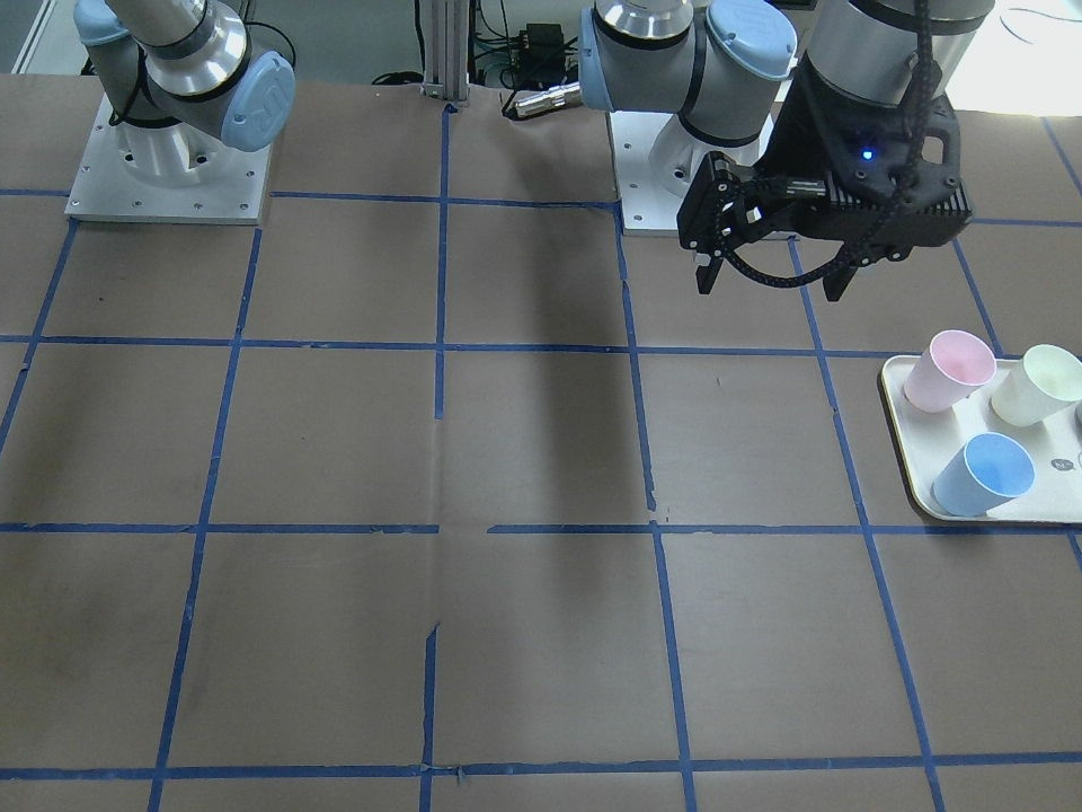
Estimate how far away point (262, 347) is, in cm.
95.7
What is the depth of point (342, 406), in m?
0.924
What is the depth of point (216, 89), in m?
0.849
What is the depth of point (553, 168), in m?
1.126
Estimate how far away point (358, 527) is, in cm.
85.2
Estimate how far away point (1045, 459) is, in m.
0.932
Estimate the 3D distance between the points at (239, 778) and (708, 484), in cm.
56.9
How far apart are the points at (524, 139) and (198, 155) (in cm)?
45.3
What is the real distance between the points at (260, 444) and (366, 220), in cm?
35.1
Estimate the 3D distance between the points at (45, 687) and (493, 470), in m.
0.493
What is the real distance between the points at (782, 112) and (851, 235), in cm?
10.2
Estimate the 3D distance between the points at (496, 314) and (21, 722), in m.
0.663
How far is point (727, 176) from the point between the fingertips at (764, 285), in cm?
11.6
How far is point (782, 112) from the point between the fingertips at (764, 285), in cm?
14.0
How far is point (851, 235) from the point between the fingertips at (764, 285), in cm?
16.8
